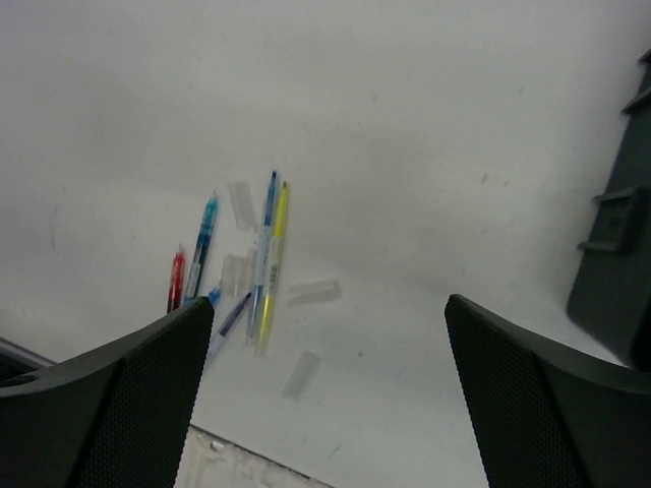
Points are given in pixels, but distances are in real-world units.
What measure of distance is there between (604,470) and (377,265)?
0.24 metres

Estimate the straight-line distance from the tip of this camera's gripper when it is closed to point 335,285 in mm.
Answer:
167

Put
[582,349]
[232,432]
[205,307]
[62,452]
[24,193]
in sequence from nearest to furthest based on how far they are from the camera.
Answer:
[62,452] → [205,307] → [582,349] → [232,432] → [24,193]

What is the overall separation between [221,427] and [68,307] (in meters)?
0.19

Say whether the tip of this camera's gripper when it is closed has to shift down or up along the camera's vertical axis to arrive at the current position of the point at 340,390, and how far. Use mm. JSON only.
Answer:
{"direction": "down", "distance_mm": 94}

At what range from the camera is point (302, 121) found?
1.043 feet

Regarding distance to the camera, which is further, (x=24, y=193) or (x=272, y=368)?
(x=24, y=193)

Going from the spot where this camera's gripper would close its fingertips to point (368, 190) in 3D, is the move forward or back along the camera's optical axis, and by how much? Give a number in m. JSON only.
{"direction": "forward", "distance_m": 0.157}

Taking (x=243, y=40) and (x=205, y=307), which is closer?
(x=205, y=307)

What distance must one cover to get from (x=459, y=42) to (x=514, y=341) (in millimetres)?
257

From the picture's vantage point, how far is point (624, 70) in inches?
10.22

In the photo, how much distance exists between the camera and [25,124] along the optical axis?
1.287 ft

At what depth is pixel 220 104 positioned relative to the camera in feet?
1.10

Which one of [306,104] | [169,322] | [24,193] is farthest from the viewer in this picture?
[24,193]

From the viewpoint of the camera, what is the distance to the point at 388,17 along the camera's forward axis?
0.30 meters

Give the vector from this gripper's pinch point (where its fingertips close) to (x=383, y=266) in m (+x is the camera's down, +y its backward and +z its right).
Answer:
(-0.005, -0.157, 0.040)

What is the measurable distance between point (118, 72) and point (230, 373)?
290 mm

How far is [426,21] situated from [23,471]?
1.071 feet

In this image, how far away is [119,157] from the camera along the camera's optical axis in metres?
0.36

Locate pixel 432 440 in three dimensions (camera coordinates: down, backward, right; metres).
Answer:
(0.145, -0.302, 0.075)

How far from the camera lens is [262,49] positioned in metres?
0.32

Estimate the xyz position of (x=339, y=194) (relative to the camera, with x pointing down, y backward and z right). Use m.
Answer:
(-0.043, -0.313, 0.004)

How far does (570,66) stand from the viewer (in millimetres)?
268

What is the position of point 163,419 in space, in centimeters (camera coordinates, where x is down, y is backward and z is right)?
(4.6, -10.8, -4.6)

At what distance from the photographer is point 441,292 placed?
296 mm

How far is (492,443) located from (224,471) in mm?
306

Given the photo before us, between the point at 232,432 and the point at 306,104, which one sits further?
the point at 232,432
